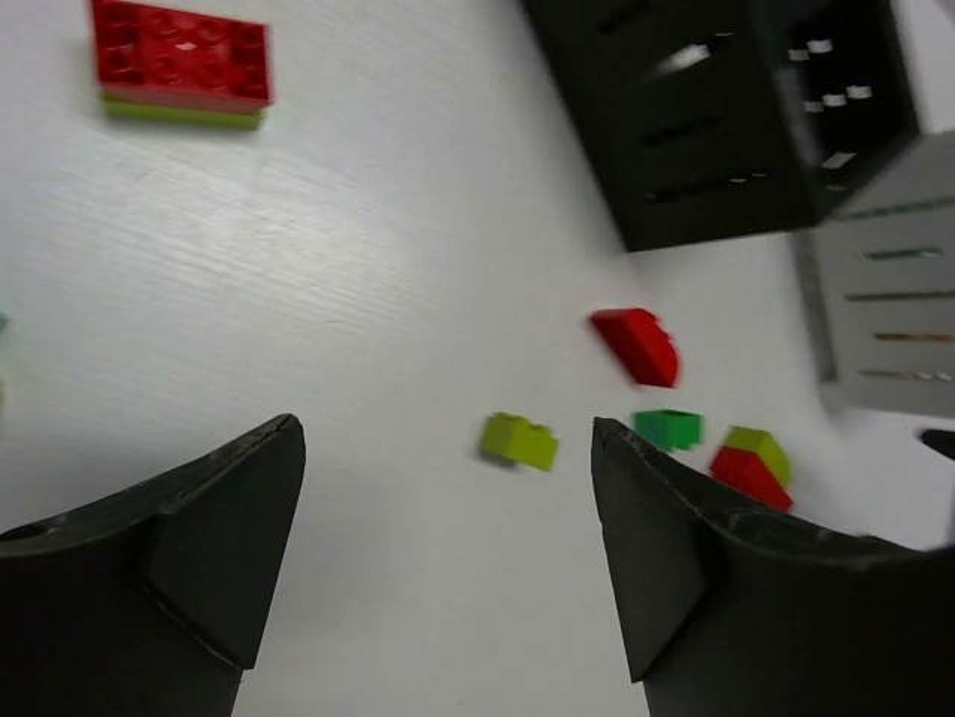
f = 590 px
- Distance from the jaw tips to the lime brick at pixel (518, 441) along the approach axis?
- Close to 9 cm.
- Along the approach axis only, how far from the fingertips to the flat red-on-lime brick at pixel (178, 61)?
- The flat red-on-lime brick at pixel (178, 61): 15 cm.
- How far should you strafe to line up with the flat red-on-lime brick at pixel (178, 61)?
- It comes to 11 cm to the left.
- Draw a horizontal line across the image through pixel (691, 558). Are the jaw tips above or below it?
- The jaw tips appear above pixel (691, 558) in the image.
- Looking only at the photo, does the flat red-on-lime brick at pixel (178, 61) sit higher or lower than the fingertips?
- The flat red-on-lime brick at pixel (178, 61) is higher in the photo.
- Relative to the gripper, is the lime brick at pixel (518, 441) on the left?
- No
